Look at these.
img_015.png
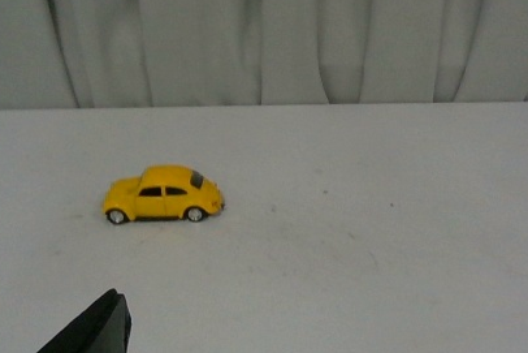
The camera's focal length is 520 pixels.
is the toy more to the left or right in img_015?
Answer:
left
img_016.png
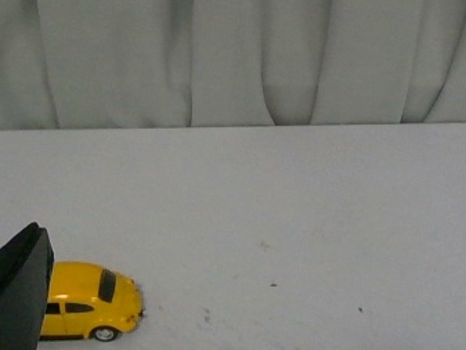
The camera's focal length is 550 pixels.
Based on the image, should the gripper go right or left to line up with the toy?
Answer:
left
